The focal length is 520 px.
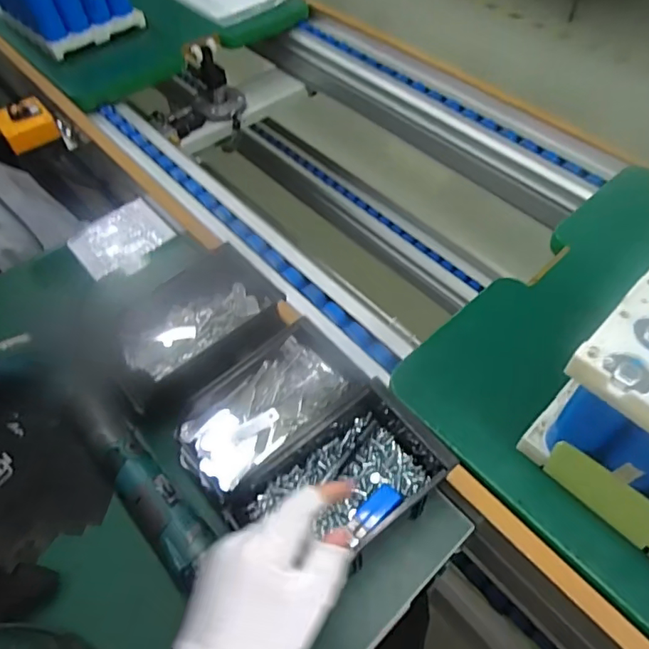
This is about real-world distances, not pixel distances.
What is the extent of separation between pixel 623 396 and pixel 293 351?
298mm

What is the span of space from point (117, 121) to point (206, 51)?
0.222 m

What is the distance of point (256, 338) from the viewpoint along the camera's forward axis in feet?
1.741

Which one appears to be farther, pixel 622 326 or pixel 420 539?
pixel 420 539

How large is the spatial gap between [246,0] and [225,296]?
740mm

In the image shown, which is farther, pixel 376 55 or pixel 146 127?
pixel 376 55

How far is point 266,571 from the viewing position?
0.309 metres

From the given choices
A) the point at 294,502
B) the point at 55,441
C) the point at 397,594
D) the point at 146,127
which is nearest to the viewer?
the point at 294,502

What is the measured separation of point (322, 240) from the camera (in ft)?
4.425

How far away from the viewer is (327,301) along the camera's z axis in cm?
60.9

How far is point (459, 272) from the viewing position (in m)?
1.079

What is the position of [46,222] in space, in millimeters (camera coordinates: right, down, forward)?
(-488, -183, 938)

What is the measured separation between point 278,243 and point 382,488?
0.354 meters

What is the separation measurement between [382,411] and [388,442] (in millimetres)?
29

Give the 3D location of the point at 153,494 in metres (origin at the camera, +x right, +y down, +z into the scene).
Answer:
(-0.145, 0.144, 0.463)

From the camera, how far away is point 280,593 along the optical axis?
31.0cm

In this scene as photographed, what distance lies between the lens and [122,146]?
779mm

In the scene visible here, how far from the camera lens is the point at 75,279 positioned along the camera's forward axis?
680 mm

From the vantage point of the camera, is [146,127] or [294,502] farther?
[146,127]

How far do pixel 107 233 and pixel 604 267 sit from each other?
2.060 ft

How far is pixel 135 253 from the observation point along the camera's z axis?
69.3cm

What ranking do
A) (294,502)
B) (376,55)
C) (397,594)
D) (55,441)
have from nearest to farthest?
(294,502) < (397,594) < (55,441) < (376,55)

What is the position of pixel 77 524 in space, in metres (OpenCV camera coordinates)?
(-0.219, 0.177, 0.489)
